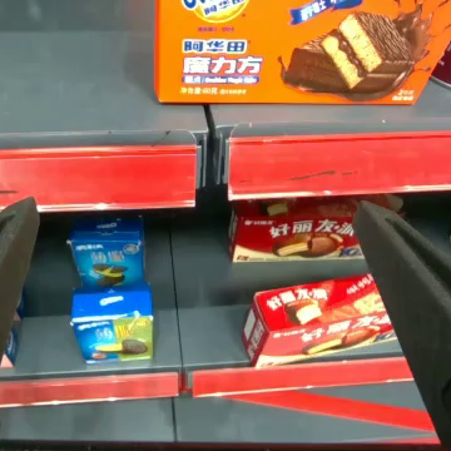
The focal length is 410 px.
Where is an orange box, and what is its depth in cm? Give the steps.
Location: (244, 50)
Edge pixels: (155, 51), (442, 51)
Apparent size = 442 - 155 = 287 px
Real size ≈ 18.3 cm
Distance = focal length * real size / apparent size = 410 * 18.3 / 287 = 26.1 cm
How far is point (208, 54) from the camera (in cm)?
25.6
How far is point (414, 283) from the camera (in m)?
0.095
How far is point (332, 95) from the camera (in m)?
0.281
